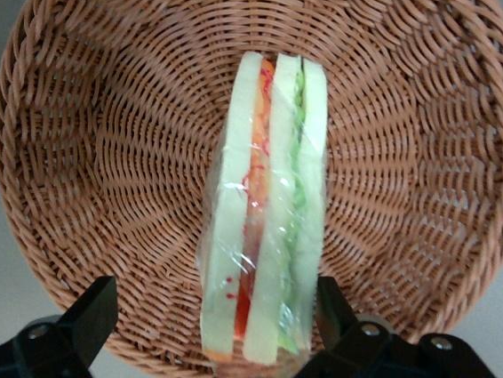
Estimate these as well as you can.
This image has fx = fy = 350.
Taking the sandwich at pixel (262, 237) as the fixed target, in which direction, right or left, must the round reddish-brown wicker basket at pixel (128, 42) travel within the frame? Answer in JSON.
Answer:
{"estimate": "right"}
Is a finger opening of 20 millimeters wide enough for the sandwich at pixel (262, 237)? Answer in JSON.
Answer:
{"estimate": false}
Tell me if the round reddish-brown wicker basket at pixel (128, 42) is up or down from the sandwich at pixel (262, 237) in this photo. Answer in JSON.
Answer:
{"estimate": "up"}
